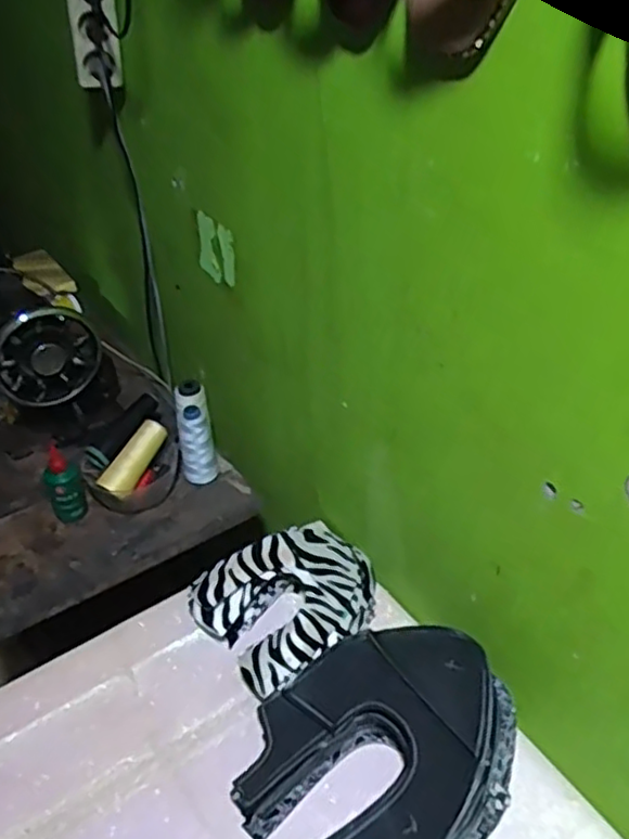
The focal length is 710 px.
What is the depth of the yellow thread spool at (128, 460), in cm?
91.8
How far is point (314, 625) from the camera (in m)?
0.72
